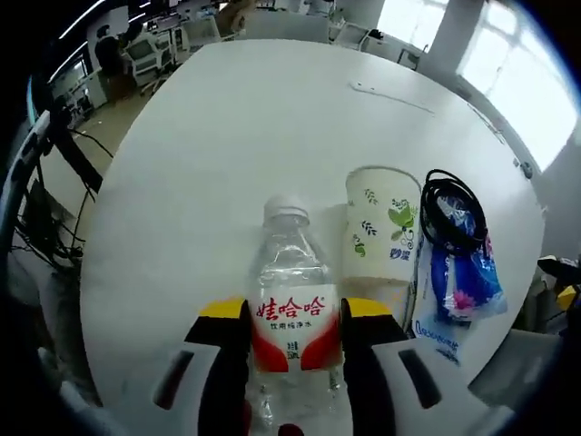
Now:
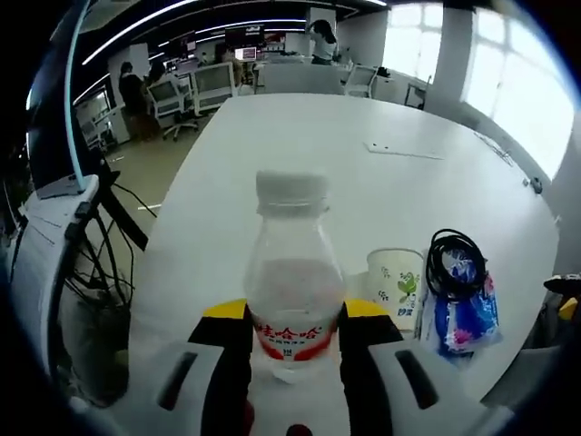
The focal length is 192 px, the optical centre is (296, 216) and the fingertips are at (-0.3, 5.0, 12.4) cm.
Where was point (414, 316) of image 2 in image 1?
[412, 261]
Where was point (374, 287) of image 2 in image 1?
[356, 216]
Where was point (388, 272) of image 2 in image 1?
[375, 196]
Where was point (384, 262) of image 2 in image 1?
[369, 183]
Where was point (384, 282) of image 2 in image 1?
[369, 209]
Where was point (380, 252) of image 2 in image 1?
[364, 170]
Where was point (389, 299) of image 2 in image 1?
[378, 233]
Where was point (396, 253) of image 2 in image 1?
[385, 173]
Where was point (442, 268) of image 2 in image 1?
[439, 212]
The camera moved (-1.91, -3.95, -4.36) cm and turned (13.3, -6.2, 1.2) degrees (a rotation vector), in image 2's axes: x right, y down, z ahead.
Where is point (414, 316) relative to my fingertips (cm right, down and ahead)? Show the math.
In image 1: (412, 261)
Lens distortion: too large to triangulate
Depth by eye ≈ 13.5 cm
Right of the camera ≈ 10.9 cm
Down from the camera ≈ 9.2 cm
From the fingertips = (right, down, depth) − fingertips = (10.9, 9.2, 13.5) − (-0.3, 5.0, 12.4) = (11.2, 4.2, 1.1) cm
Would the fingertips close on that exact spot? no
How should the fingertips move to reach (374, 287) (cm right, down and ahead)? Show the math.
In image 1: (356, 216)
Lens distortion: too large to triangulate
Depth by eye ≈ 15.9 cm
Right of the camera ≈ 7.2 cm
Down from the camera ≈ 6.6 cm
From the fingertips = (right, down, depth) − fingertips = (7.2, 6.6, 15.9) − (-0.3, 5.0, 12.4) = (7.5, 1.6, 3.5) cm
Would the fingertips close on that exact spot? no
